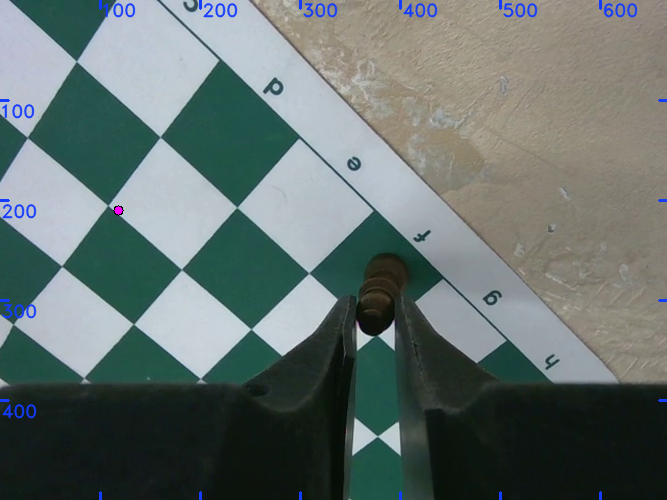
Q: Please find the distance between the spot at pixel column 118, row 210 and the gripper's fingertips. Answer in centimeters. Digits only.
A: 10.9
